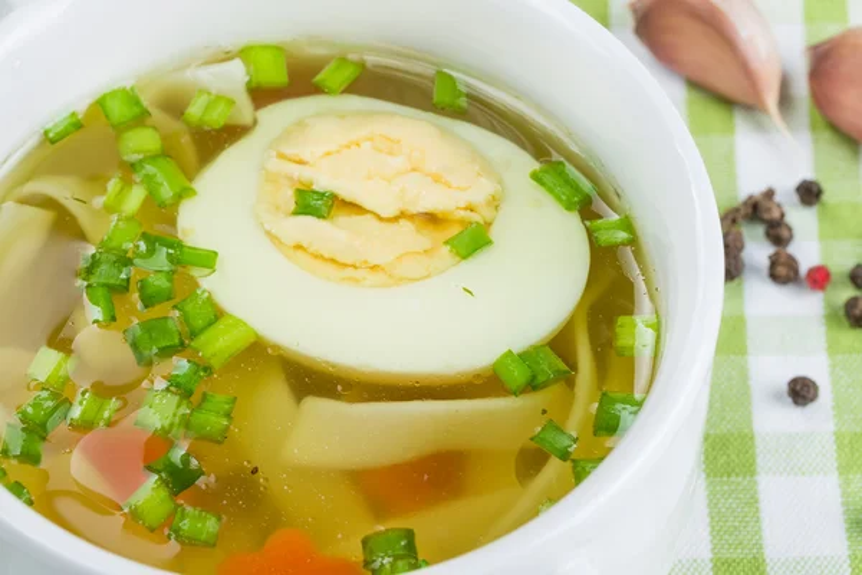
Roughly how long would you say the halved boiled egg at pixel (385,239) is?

6 centimetres.

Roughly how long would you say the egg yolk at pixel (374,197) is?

3 centimetres.

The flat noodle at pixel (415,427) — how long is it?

4 centimetres.

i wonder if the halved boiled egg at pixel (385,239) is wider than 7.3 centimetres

No.

